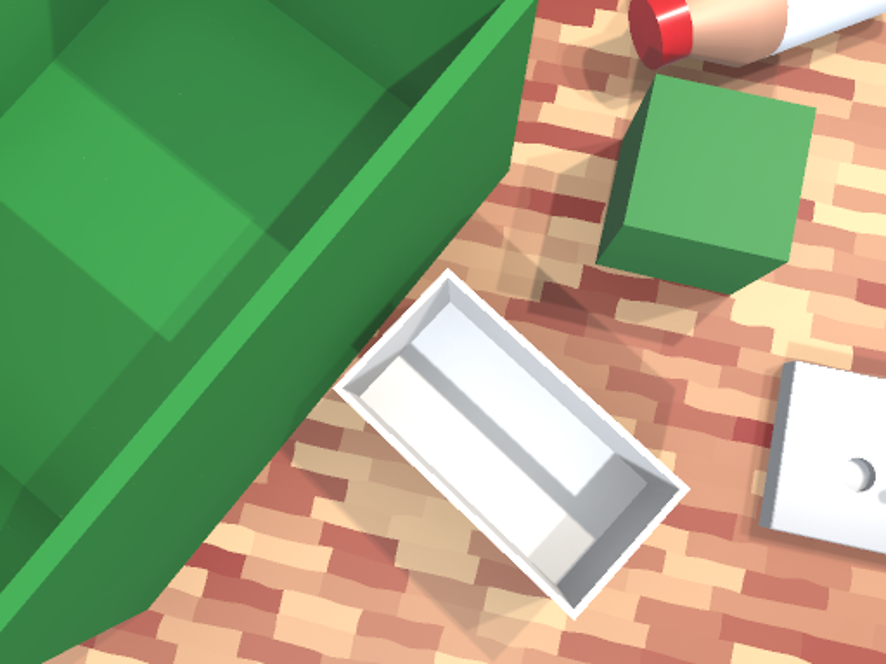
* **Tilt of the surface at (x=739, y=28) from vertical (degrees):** 31
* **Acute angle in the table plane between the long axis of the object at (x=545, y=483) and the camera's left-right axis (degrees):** 43
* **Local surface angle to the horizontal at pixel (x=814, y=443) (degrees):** 0
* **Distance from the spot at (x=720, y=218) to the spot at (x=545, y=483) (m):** 0.121
